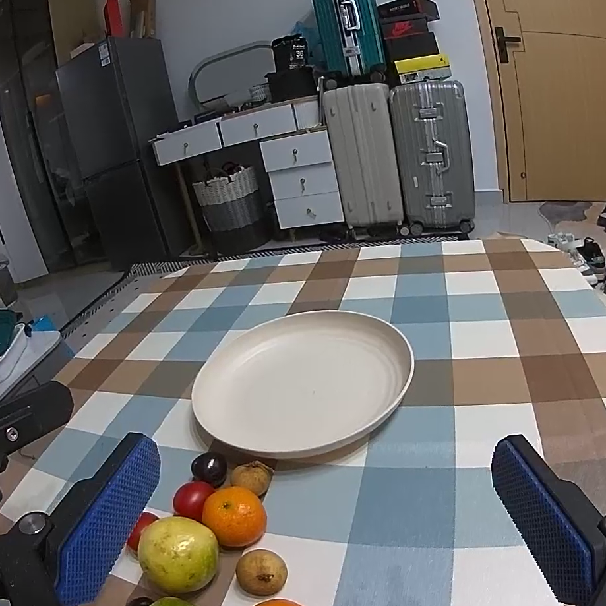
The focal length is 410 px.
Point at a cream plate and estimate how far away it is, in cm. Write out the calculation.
Position in the image: (304, 382)
Opposite edges: (194, 412), (413, 357)
Span in the image = √((413 - 194)² + (412 - 357)²) = 226 px
Physical span ≈ 21.5 cm
Distance = focal length · physical span / span in the image = 410 · 21.5 / 226 = 39.0 cm
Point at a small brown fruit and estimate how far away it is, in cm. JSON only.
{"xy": [260, 570], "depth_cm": 21.5}
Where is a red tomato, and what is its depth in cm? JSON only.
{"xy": [191, 496], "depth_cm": 27.0}
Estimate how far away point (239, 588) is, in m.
0.228
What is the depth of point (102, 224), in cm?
279.2
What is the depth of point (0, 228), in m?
2.978
